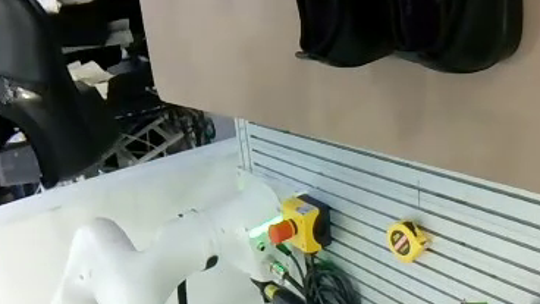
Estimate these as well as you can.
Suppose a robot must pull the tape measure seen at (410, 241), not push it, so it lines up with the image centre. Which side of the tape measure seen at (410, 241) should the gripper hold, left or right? Left.
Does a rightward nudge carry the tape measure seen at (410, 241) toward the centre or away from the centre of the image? Away from the centre.
